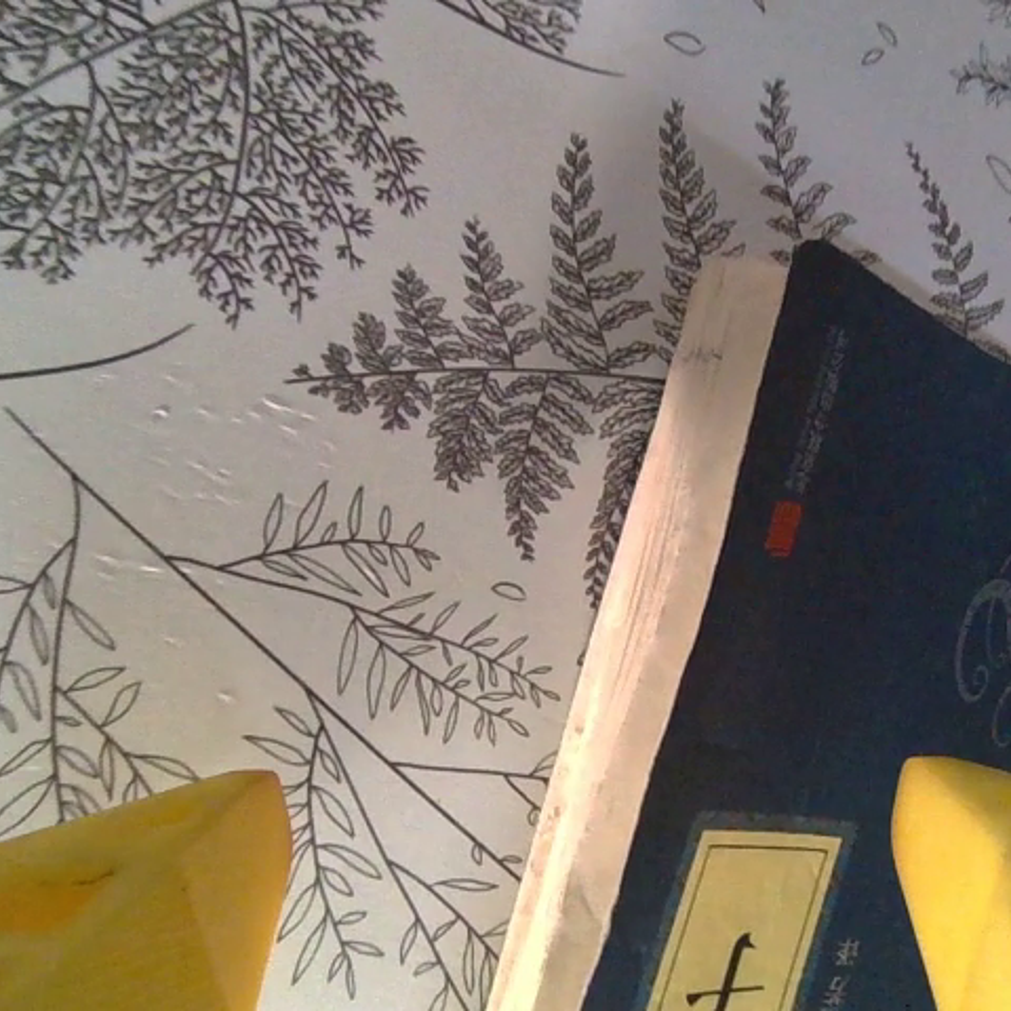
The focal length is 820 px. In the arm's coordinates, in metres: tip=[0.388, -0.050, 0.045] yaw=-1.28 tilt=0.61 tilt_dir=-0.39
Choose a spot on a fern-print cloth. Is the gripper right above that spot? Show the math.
Fern-print cloth: at (213, 422)
Spot straight below the gripper: (514, 745)
Gap right in the picture ≈ -0.038 m
Gap up in the picture ≈ 0.046 m
Picture right, in the arm's axes = (cos(yaw), sin(yaw)) = (cos(-1.28), sin(-1.28)) = (0.287, -0.958)
Picture up, in the arm's axes = (-sin(yaw), cos(yaw)) = (0.958, 0.287)
Move = gap right × picture right + gap up × picture up = -0.038 × (0.287, -0.958) + 0.046 × (0.958, 0.287) = (0.033, 0.050) m
Target = tip + move = (0.388, -0.050) + (0.033, 0.050) = (0.421, 0.000) m
Length of the move = √(0.033² + 0.050²) = 0.060 m
Lined up (within 0.02 m)? 0.060 ≥ 0.02, so no
